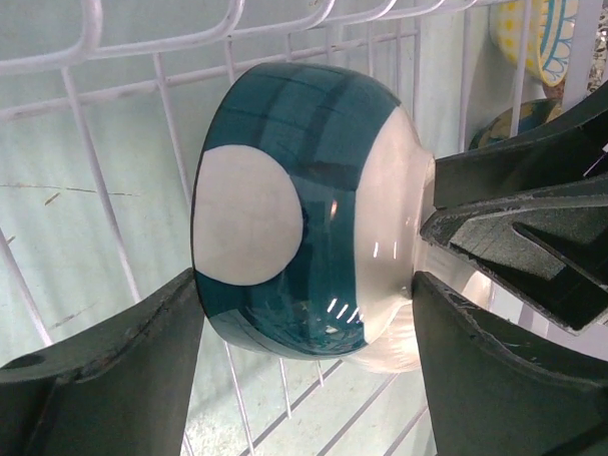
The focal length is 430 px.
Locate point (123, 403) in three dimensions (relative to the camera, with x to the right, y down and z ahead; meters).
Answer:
(-0.031, 0.030, 0.075)

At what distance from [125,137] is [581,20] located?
22.1 cm

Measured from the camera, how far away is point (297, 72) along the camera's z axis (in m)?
0.13

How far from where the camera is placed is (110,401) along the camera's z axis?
7.1 cm

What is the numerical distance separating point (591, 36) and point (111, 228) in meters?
0.24

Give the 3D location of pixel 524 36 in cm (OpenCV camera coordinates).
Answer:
(17.7, -15.4, 33.7)

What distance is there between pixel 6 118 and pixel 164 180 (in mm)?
59

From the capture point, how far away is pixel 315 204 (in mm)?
118

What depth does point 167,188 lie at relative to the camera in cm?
18.4

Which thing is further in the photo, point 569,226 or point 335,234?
point 569,226

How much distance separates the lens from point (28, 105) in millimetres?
141

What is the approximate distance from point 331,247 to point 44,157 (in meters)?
0.10

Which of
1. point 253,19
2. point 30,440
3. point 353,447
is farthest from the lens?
point 353,447

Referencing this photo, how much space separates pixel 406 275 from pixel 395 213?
25mm

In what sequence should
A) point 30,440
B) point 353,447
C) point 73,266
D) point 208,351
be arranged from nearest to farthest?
point 30,440
point 73,266
point 208,351
point 353,447

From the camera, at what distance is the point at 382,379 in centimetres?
38.2

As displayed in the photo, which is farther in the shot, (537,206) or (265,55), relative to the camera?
(265,55)

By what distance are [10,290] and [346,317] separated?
0.12 m

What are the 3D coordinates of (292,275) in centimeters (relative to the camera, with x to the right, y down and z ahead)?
(-0.3, 1.3, 12.1)

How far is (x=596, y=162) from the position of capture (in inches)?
7.88

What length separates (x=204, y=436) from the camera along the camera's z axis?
23.6 centimetres

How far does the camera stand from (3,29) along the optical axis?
0.432 ft

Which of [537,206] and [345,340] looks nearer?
[345,340]
